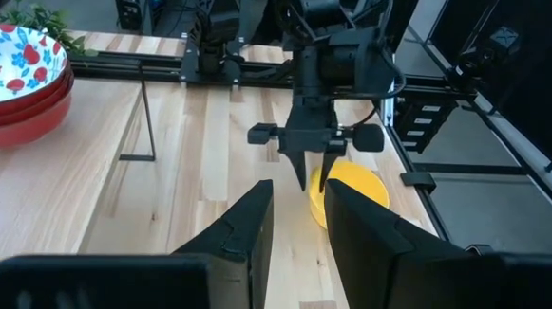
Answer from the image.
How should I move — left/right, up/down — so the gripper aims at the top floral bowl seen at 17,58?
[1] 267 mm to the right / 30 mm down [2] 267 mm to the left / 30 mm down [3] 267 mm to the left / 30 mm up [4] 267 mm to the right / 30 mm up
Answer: 3
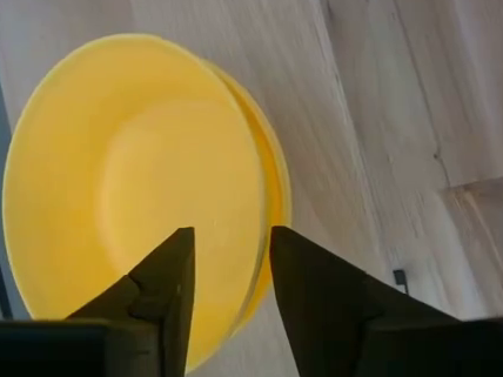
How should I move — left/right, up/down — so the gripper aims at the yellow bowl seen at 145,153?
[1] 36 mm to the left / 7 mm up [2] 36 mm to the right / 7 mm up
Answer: 1
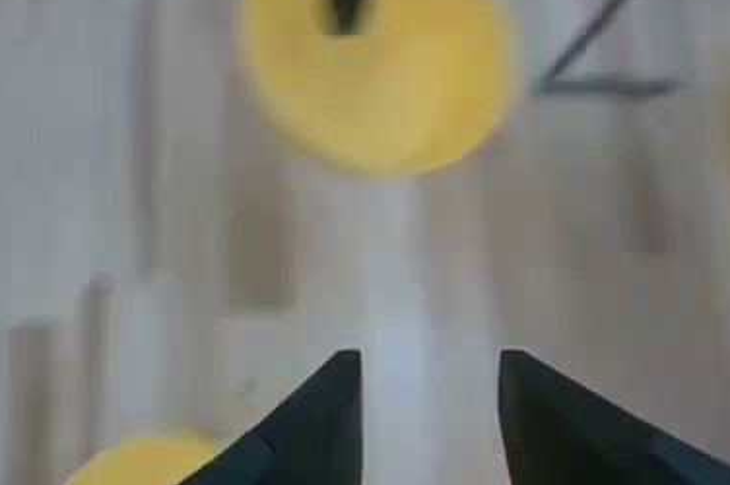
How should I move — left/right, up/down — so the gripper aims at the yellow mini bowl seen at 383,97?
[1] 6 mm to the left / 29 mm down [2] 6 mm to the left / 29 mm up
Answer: 2
